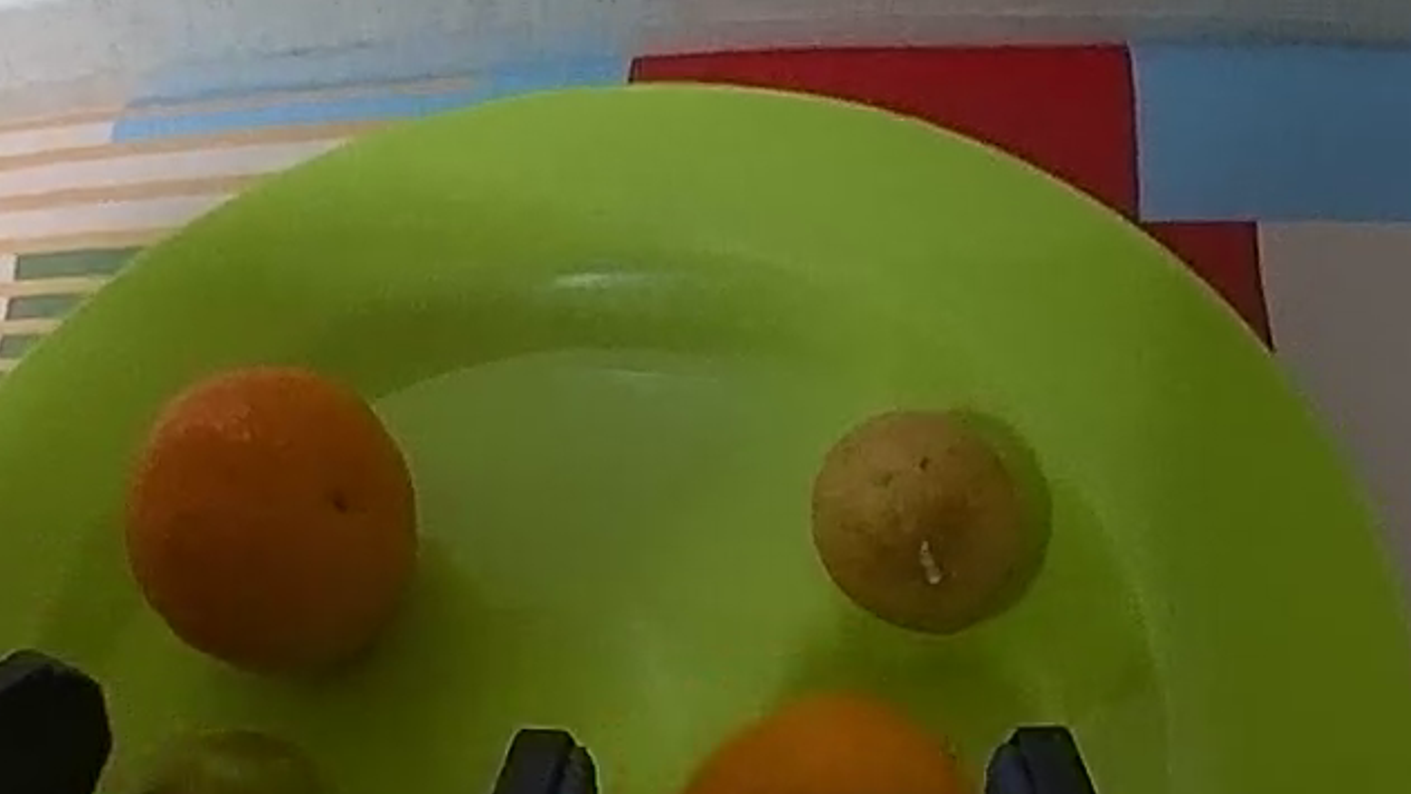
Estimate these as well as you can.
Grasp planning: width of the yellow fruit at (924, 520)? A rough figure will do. around 26 millimeters
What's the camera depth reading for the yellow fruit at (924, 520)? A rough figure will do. around 162 millimeters
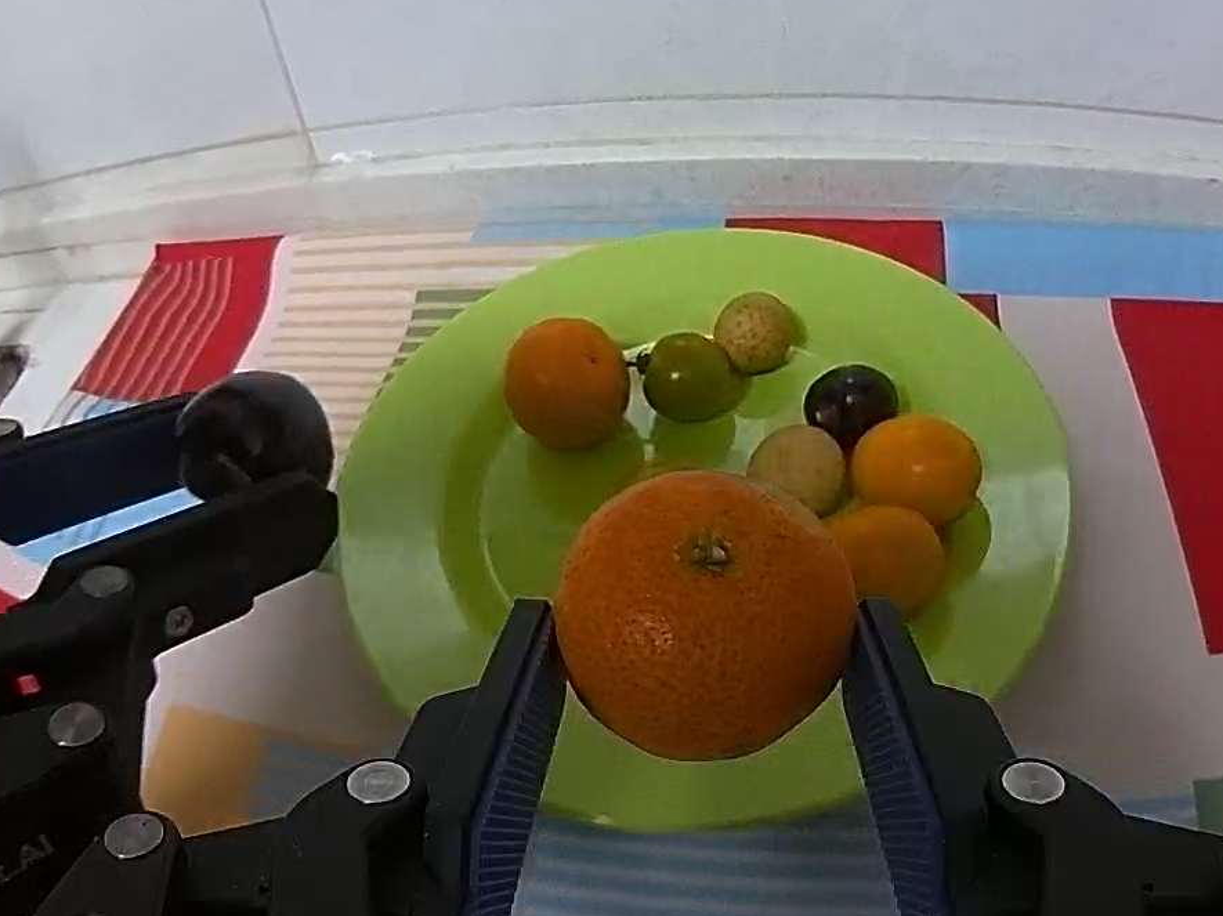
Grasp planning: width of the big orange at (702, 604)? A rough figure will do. around 39 millimeters
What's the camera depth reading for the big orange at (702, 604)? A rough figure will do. around 102 millimeters
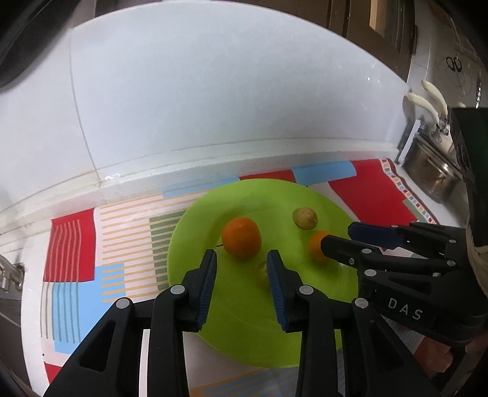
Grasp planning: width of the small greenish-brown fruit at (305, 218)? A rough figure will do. around 29 millimeters
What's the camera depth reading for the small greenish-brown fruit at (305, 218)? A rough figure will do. around 203 millimeters
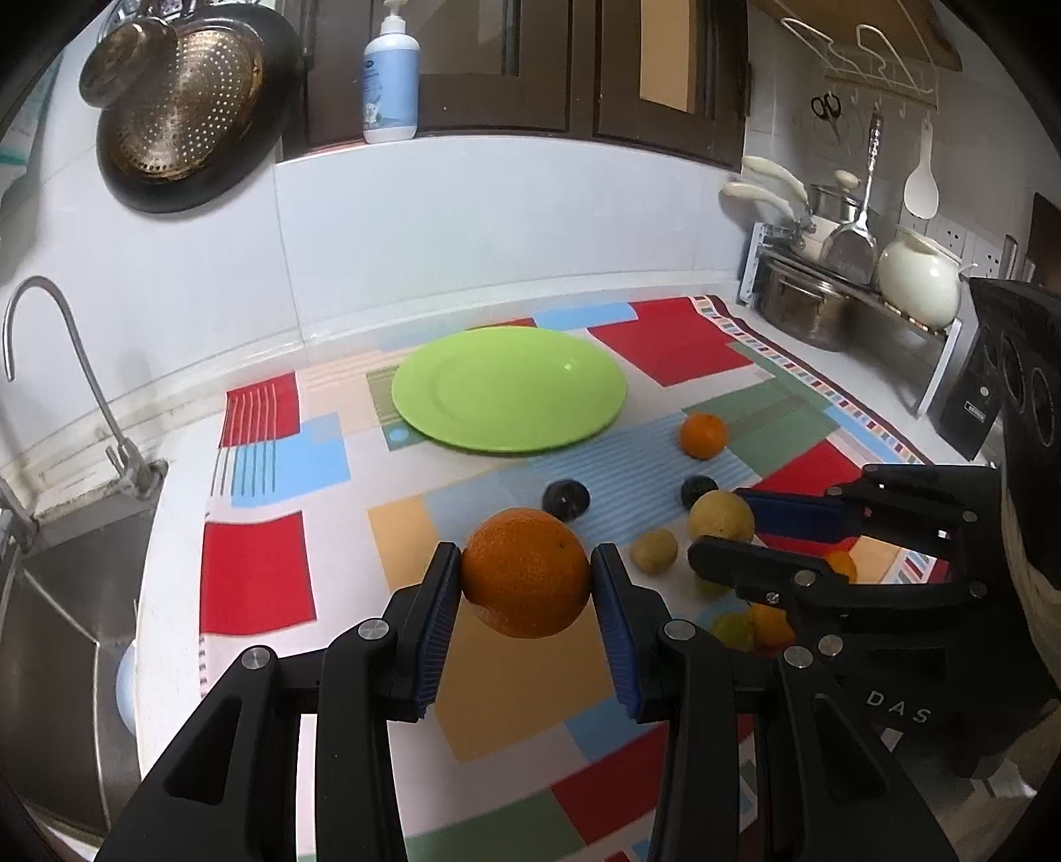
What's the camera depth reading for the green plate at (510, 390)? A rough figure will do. around 384 millimeters
